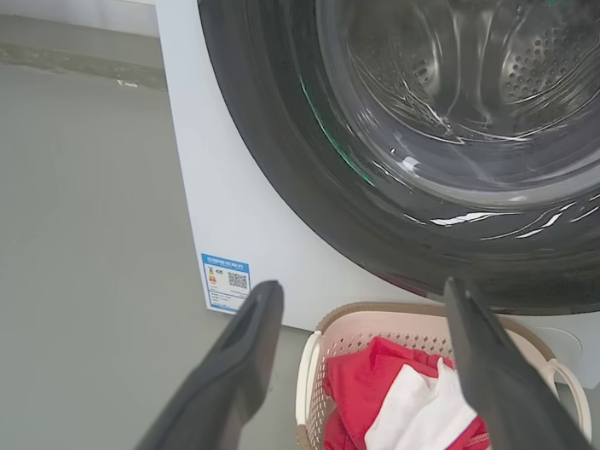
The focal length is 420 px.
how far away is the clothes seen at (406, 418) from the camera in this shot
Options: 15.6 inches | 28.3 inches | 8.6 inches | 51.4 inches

15.6 inches

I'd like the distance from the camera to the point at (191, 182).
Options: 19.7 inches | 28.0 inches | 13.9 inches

19.7 inches

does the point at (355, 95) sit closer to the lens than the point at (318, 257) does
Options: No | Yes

Yes

